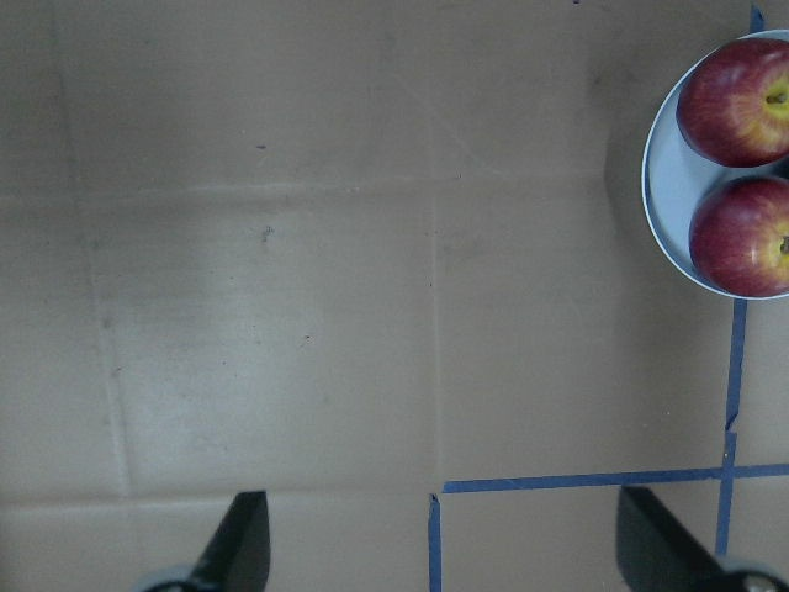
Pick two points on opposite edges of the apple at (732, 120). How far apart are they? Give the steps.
Physical size ≈ 7.4 cm
Opposite edges: (732, 42), (732, 167)
Size in the image = 167 - 42 = 125 px
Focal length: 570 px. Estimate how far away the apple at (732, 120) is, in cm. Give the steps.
Distance from the camera = focal length × physical size / size in the image = 570 × 7.4 / 125 = 33.7 cm
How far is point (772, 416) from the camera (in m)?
0.448
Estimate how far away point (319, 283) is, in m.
0.422
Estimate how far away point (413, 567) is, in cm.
46.9
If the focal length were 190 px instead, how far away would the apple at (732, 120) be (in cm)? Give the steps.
Distance from the camera = focal length × physical size / size in the image = 190 × 7.4 / 125 = 11.2 cm
